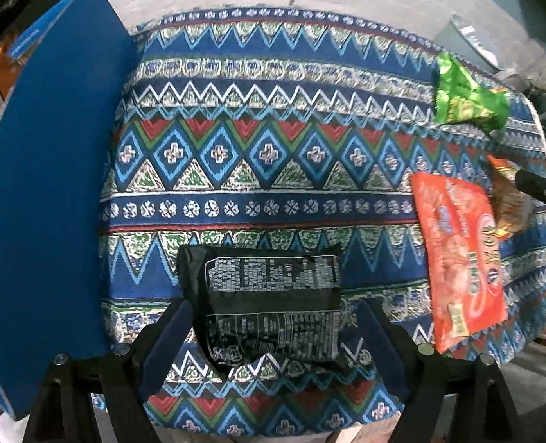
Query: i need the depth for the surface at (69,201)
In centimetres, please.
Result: about 11.4 centimetres
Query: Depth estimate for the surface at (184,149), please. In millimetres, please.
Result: about 159 millimetres
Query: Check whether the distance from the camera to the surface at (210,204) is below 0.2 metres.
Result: yep
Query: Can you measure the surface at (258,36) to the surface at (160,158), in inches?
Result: about 5.9 inches
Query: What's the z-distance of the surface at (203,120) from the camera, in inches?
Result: about 6.5 inches
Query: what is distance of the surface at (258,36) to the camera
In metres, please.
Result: about 0.179 metres
